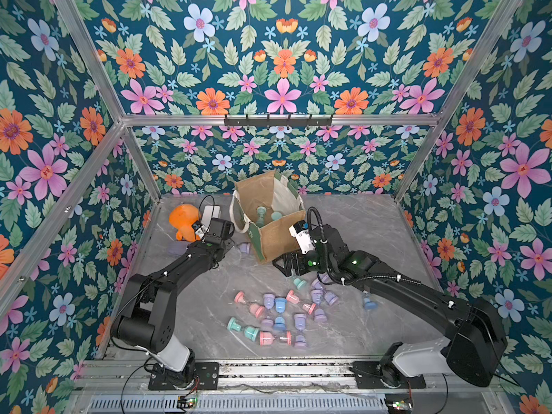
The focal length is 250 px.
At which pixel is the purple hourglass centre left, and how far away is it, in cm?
(268, 298), 87.1 cm
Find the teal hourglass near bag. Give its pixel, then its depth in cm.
(261, 210), 112.3 cm
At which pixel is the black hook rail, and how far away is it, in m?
(319, 122), 0.935 m
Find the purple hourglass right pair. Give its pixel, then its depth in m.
(330, 298), 0.877 m
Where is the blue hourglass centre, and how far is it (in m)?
(280, 303), 0.877 m
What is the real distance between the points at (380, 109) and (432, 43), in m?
0.227
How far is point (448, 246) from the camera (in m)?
0.948
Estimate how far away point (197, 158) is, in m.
1.094
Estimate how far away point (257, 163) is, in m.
1.126
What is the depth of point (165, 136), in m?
1.015
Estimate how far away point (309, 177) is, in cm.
118.9
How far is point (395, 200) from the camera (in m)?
1.251
